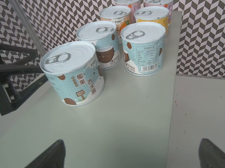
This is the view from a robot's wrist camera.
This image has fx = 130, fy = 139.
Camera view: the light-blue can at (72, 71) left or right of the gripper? That's left.
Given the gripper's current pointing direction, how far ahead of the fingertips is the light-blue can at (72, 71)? Around 9 cm to go.
